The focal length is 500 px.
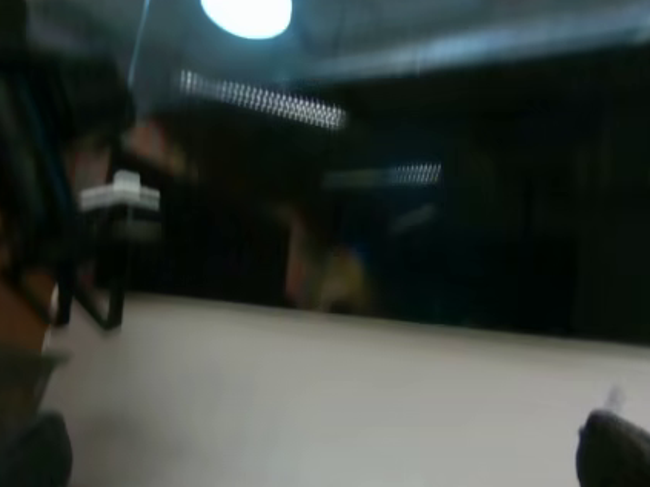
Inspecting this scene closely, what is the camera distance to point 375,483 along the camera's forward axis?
2.205 feet

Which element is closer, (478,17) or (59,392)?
(478,17)

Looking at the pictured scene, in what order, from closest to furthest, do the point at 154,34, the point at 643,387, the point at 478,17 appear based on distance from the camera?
1. the point at 643,387
2. the point at 478,17
3. the point at 154,34

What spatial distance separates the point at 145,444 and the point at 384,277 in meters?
0.53

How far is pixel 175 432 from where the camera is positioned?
2.783 ft

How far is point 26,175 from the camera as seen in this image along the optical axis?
362 millimetres

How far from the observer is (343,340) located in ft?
2.44

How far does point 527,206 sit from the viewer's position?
2.259 feet

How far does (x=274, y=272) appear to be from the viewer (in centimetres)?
84.2

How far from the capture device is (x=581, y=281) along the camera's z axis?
0.64 meters

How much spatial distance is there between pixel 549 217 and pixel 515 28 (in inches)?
11.57

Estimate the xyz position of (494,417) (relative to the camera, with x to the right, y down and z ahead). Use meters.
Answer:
(0.213, 0.219, 0.624)

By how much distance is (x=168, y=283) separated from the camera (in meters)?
0.94

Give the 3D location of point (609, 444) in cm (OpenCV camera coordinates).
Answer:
(4.8, 3.4, 8.3)

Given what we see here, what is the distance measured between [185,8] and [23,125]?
2.193 ft

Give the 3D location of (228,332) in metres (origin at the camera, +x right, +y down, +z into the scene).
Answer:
(-0.165, 0.152, 0.844)

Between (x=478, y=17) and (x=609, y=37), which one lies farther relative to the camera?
(x=478, y=17)

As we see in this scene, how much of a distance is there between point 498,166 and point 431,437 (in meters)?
0.39

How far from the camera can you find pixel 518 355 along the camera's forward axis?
629 mm

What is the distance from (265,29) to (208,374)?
1.977 feet

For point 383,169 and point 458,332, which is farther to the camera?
point 383,169

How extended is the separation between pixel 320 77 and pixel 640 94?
1.613 feet

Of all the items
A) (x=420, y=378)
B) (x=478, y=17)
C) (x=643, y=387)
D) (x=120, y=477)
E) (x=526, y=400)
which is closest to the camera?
(x=643, y=387)
